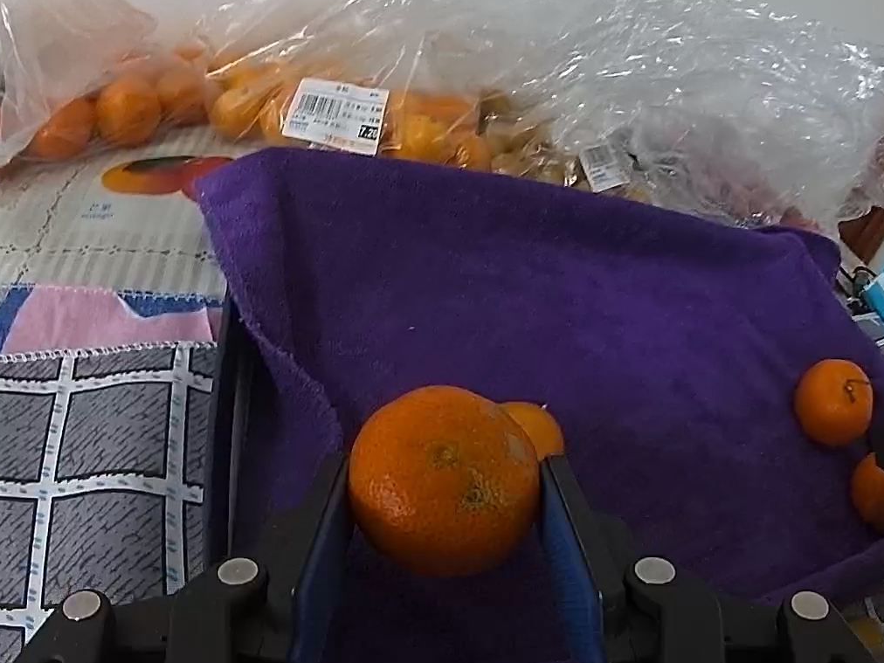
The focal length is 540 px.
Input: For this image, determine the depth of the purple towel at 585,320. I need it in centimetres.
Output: about 22.9 centimetres
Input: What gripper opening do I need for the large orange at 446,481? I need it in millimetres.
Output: about 40 millimetres
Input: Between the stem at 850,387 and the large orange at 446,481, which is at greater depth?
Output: the stem
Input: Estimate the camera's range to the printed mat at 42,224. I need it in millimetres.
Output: about 187 millimetres
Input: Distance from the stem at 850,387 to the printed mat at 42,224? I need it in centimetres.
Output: about 37.1 centimetres
